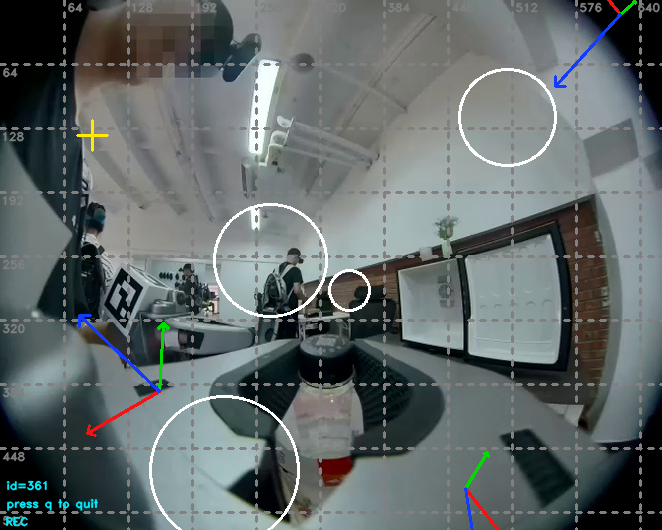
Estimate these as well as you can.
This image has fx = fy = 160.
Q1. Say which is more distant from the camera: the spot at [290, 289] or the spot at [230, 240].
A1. spot at [230, 240]

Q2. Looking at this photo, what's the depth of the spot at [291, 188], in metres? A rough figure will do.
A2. 3.1

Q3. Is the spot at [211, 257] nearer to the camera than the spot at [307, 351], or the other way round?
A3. spot at [307, 351]

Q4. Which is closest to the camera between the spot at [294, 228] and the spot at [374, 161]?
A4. spot at [374, 161]

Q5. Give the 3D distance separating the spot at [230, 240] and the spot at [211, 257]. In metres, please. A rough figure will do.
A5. 0.8

